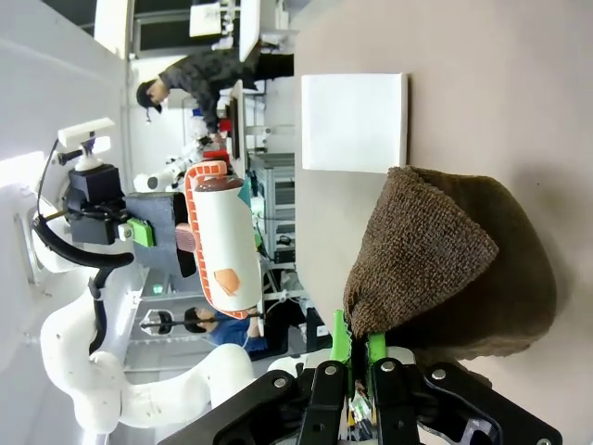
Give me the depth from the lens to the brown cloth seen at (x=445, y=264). The depth is 107 mm.
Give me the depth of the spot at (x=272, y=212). The depth is 2101 mm.
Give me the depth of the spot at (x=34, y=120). The depth is 2157 mm.
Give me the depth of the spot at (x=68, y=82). The depth is 2742 mm.
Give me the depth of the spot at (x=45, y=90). The depth is 2286 mm.
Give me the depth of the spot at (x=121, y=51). The depth is 4295 mm.
